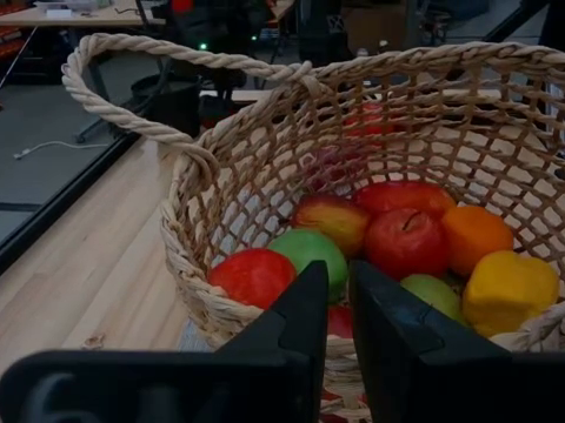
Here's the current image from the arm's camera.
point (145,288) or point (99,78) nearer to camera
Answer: point (145,288)
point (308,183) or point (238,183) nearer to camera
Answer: point (238,183)
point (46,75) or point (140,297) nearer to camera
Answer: point (140,297)
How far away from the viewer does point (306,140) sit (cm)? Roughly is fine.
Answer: 34 cm
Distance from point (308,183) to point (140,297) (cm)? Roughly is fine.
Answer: 22 cm
